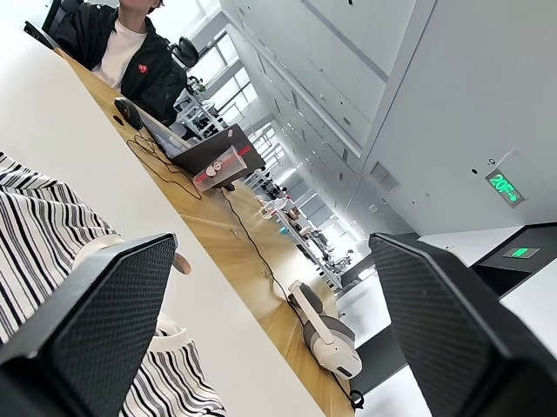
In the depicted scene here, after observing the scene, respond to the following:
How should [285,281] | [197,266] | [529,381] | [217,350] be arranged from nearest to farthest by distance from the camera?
1. [529,381]
2. [217,350]
3. [197,266]
4. [285,281]

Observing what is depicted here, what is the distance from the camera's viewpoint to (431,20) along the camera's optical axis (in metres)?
1.87

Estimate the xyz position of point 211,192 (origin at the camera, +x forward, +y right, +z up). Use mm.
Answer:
(972, -235, 118)

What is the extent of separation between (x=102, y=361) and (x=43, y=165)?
397 millimetres

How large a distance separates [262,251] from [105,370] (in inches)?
36.09

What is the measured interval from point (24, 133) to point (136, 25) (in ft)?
3.22

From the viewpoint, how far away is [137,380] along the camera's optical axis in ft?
0.77

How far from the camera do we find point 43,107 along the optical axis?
43.7cm

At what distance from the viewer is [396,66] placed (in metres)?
2.42

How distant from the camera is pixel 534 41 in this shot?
143.9 centimetres

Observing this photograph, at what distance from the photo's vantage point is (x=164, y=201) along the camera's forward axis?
56.4cm

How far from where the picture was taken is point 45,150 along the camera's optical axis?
14.43 inches

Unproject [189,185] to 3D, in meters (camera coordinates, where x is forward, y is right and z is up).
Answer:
(0.805, -0.263, 0.119)

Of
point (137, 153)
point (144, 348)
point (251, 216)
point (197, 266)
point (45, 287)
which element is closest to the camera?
point (144, 348)

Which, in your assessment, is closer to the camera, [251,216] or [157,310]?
[157,310]

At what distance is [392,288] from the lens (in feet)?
0.29

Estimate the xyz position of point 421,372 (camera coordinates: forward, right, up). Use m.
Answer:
(0.072, 0.040, -0.040)

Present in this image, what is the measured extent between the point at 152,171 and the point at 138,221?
0.25m

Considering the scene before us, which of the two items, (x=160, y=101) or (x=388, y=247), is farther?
(x=160, y=101)

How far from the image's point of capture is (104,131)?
0.57 m

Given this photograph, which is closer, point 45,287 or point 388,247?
point 388,247

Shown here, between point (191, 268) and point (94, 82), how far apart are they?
2.205 ft

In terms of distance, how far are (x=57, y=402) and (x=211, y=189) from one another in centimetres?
98.9
